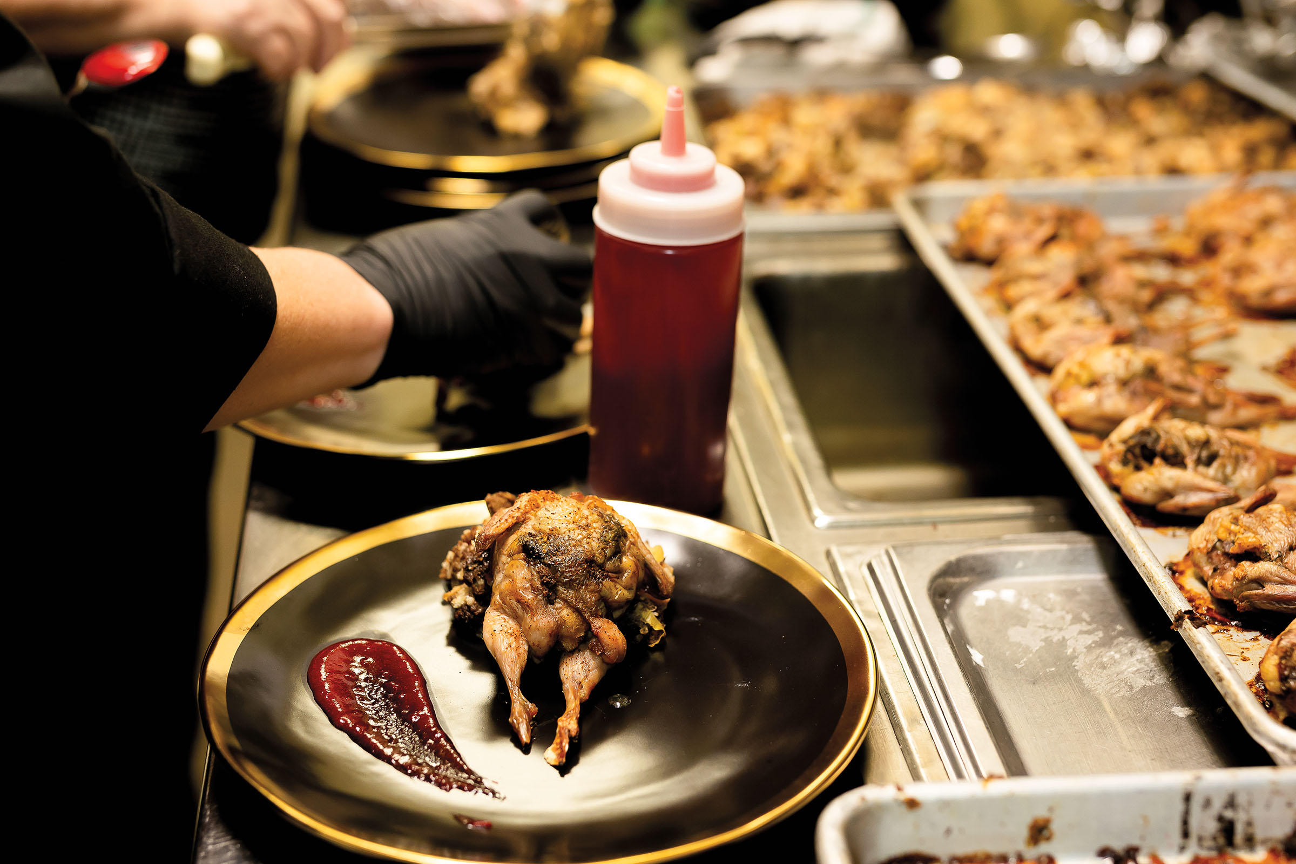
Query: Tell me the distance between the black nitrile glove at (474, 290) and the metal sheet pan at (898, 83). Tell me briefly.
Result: roughly 64.2 centimetres
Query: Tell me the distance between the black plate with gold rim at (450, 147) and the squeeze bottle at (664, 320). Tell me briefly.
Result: roughly 45.0 centimetres
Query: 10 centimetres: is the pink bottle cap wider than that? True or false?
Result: false
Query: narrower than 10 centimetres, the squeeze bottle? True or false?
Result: true
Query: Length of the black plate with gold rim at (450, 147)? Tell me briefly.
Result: It comes to about 26.9 centimetres.
